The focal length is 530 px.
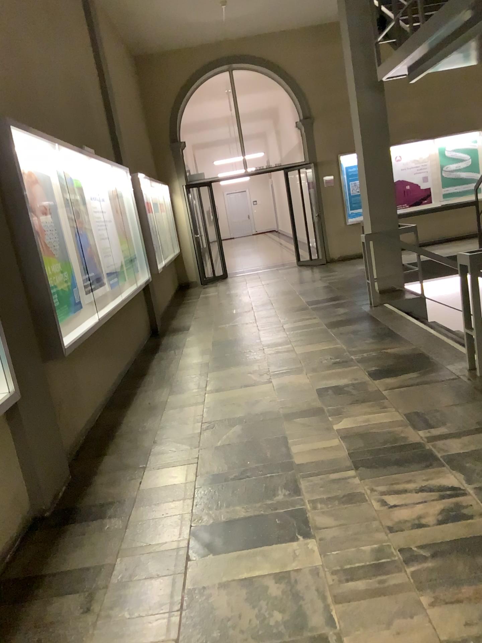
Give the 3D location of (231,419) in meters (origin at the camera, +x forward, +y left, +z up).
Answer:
(3.85, 0.06, -0.76)

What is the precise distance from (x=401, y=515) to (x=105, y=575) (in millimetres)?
1342

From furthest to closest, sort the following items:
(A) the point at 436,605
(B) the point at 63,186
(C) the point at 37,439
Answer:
1. (B) the point at 63,186
2. (C) the point at 37,439
3. (A) the point at 436,605

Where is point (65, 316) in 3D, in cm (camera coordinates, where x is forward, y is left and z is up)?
(391, 128, -1)

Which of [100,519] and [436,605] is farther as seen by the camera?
[100,519]

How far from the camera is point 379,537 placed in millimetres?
2273

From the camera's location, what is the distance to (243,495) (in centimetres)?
281

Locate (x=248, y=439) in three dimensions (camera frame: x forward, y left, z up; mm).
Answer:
(3471, -57, -815)

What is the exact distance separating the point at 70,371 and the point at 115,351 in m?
1.29

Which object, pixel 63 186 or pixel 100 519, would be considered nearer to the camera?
pixel 100 519

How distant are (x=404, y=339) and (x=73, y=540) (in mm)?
3395

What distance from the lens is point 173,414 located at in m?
4.11

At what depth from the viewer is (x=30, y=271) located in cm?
319

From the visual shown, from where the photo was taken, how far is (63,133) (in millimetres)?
4902

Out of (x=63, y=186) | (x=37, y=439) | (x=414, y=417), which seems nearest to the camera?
(x=37, y=439)

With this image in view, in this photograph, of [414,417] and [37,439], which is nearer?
[37,439]

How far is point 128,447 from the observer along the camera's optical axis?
364 centimetres

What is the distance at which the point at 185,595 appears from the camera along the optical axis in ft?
6.95

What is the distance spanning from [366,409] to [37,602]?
2.26 meters

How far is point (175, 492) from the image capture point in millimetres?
2938

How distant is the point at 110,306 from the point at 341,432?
7.89ft

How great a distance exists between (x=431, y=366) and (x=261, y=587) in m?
2.63

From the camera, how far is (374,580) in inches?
80.2
